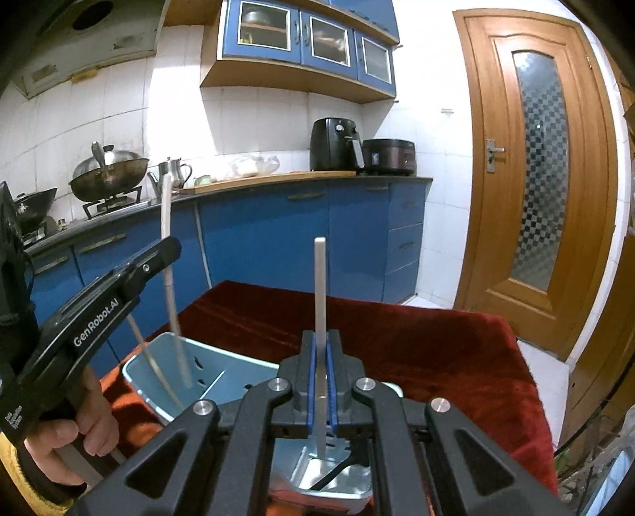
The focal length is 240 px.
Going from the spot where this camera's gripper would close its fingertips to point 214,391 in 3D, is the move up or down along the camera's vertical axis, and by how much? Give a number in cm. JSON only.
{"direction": "down", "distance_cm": 5.3}

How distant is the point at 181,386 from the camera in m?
0.186

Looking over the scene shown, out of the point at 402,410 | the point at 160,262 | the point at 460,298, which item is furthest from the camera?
the point at 460,298

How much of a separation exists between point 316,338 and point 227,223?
632 millimetres

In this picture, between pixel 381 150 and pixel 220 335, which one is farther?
pixel 381 150

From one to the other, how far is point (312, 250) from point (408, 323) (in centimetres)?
58.7

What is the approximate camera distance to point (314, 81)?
3.135 ft

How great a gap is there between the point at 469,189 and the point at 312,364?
54.45 inches

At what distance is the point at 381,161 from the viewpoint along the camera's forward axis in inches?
46.16

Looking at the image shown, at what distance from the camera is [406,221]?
4.076ft

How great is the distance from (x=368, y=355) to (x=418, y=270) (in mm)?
1353

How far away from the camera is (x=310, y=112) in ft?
3.925

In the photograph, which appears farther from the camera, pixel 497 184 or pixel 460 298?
pixel 460 298

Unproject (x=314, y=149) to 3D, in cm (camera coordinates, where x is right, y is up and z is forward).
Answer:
(-1.9, 62.8, 110.3)

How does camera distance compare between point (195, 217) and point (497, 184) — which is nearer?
point (195, 217)

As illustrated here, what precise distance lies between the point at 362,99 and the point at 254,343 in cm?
161.1

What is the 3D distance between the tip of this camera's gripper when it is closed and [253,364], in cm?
5.5

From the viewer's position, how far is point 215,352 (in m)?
0.163

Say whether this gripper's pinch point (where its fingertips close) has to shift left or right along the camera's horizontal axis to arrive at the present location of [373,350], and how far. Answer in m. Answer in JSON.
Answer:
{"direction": "right", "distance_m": 0.073}

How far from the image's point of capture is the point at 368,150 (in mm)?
1201

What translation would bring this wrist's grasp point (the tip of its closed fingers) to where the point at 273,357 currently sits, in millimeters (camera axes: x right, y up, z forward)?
(-60, -70, 174)

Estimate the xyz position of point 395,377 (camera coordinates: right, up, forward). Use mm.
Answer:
(92, -121, 261)

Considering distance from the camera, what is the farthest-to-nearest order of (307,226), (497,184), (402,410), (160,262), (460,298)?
1. (460,298)
2. (497,184)
3. (307,226)
4. (160,262)
5. (402,410)

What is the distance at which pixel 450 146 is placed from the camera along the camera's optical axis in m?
1.066

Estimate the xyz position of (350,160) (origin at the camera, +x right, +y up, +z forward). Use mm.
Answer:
(154, 550, 1067)

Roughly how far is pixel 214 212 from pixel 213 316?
0.356m

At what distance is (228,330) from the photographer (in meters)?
0.354
